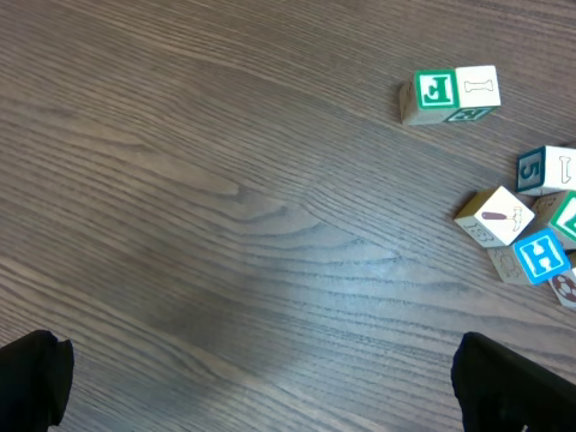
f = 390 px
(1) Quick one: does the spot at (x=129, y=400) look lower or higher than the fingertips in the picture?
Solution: lower
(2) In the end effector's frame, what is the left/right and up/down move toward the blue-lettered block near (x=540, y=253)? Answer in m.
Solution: right by 0.199, down by 0.065
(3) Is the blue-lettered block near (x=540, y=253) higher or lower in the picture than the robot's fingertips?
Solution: higher
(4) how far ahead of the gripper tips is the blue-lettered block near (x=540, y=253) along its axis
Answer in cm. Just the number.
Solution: 15.4
